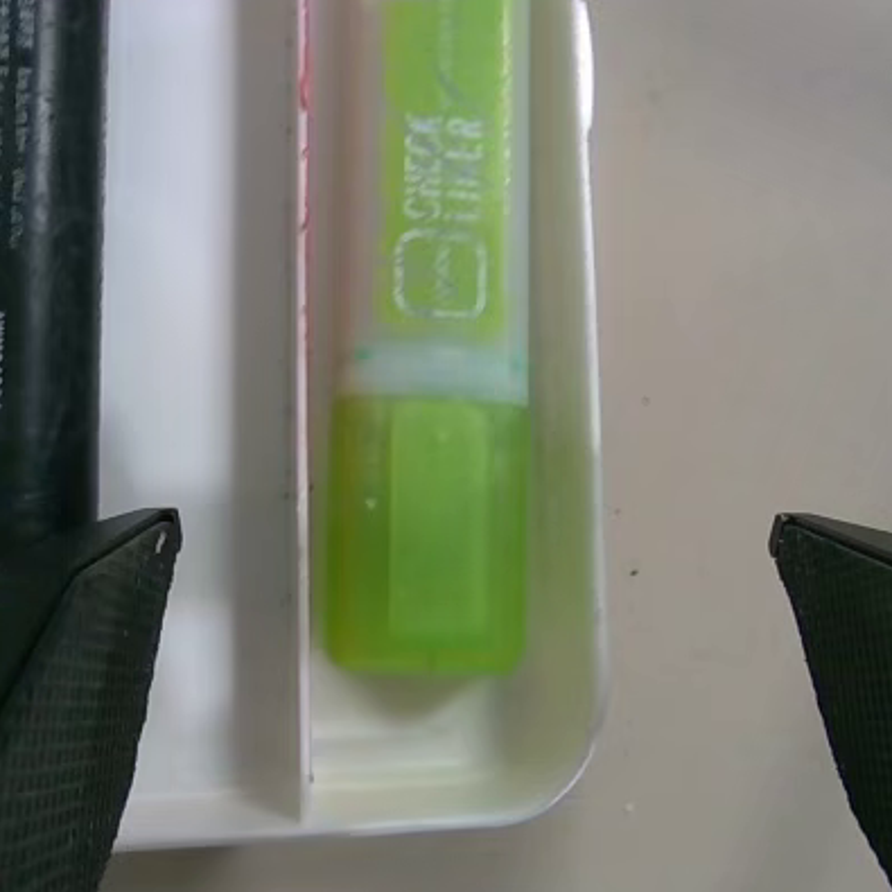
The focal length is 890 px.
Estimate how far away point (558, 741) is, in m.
0.125
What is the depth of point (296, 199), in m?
0.129
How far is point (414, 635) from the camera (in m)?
0.120
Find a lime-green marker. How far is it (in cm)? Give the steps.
Pixel: (430, 412)
Opposite edges: (345, 298), (525, 301)
Span in pixels = sqrt((525 - 345)^2 + (301 - 298)^2) = 180 px
True span ≈ 2.5 cm
Distance = focal length * true span / span in pixels = 890 * 2.5 / 180 = 12.4 cm
